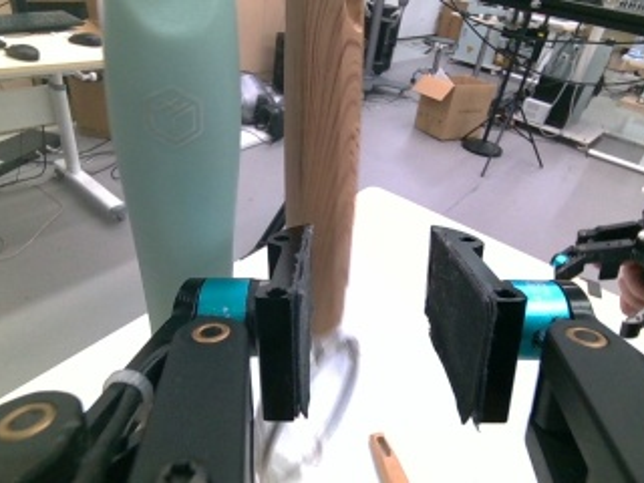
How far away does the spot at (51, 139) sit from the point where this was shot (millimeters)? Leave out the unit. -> 2185
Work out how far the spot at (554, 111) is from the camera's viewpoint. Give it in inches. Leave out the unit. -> 135.5
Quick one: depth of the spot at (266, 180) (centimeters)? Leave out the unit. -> 222.6
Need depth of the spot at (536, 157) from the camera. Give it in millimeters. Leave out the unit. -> 3052
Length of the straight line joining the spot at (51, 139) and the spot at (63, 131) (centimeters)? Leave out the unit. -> 50.6
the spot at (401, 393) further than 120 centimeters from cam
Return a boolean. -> False
